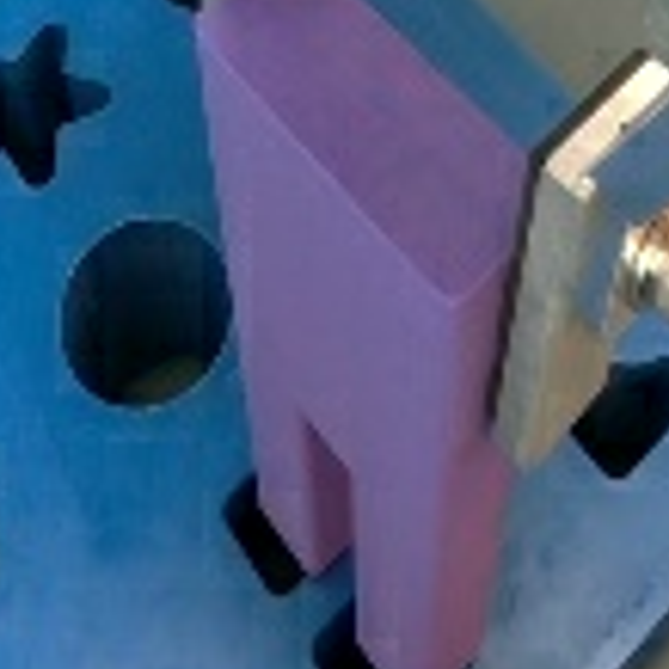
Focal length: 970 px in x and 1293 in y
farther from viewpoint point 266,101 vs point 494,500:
Point 494,500
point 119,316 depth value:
27.0 centimeters
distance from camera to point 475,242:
12.7 centimeters
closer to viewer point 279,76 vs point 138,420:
Point 279,76
